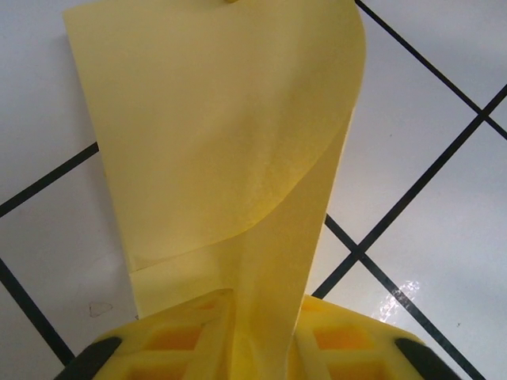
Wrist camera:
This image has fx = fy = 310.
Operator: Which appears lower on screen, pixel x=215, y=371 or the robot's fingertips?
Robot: In the photo, pixel x=215, y=371 appears lower than the robot's fingertips.
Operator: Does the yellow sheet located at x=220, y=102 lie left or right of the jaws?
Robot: It's left for the yellow sheet located at x=220, y=102.
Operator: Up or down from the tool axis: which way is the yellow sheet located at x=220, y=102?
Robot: It's up.
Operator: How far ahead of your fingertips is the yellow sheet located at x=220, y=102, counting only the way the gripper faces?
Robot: Looks like 6.4cm.
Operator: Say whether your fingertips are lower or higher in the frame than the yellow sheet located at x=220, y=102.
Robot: In the frame, the fingertips appear lower than the yellow sheet located at x=220, y=102.
